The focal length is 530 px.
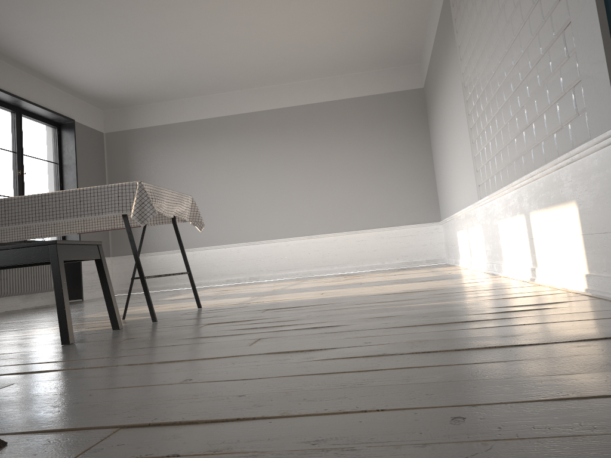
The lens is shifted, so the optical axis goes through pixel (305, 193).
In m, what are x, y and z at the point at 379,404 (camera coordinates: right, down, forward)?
(0.13, 0.36, 0.91)

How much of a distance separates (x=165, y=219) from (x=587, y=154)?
2708 millimetres

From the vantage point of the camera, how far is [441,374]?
108 cm

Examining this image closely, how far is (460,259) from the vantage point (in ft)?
20.1

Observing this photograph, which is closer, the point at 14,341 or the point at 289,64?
the point at 14,341

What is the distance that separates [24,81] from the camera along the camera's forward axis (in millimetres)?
6775

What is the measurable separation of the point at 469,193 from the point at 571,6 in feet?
10.2

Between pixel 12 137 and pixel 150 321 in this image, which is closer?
pixel 150 321

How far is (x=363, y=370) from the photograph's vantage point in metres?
1.19

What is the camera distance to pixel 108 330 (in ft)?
8.97

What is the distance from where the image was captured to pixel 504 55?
121 inches

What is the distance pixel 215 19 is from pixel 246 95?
2.48 meters

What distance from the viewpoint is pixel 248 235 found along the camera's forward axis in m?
8.08

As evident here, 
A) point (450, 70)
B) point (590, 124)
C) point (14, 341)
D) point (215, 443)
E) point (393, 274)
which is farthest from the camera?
point (393, 274)

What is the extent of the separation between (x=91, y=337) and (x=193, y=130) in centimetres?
621

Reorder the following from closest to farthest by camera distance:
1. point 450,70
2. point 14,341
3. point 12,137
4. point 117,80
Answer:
1. point 14,341
2. point 450,70
3. point 12,137
4. point 117,80

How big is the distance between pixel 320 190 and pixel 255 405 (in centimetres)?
703

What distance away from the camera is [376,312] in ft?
7.51

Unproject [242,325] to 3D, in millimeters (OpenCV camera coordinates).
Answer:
(-278, 584, 2330)

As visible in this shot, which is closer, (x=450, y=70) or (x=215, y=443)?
(x=215, y=443)

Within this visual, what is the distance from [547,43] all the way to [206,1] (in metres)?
4.00

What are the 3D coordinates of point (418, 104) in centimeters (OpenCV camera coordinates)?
(169, -132, 790)

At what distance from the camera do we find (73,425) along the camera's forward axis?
97 cm
